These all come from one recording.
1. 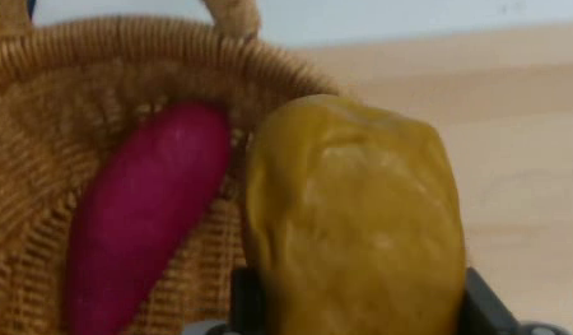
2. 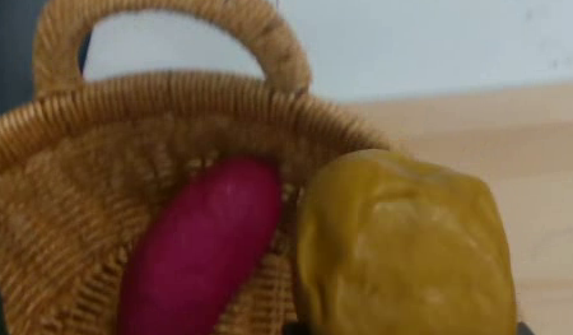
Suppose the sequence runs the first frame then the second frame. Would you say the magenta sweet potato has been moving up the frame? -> no
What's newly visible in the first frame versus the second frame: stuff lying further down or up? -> down
